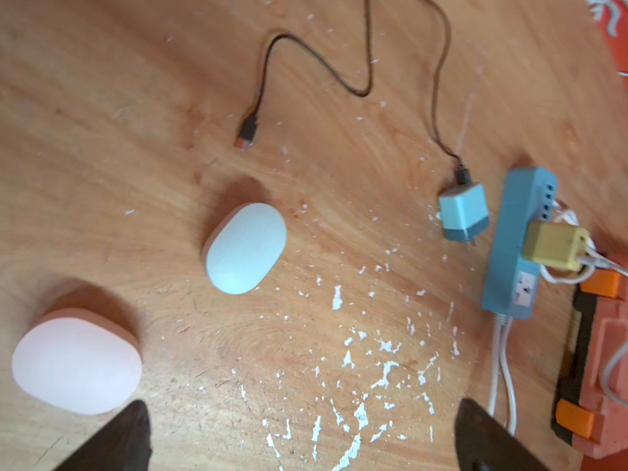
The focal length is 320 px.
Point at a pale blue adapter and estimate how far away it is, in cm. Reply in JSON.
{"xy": [464, 213], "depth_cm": 29.8}
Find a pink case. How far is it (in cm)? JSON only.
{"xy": [76, 359], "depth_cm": 16.3}
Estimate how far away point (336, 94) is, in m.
0.250
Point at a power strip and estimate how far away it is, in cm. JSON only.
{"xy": [515, 242], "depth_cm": 34.7}
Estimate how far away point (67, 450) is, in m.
0.184
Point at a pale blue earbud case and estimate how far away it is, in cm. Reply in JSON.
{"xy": [245, 247], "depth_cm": 19.7}
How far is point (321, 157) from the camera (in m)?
0.248
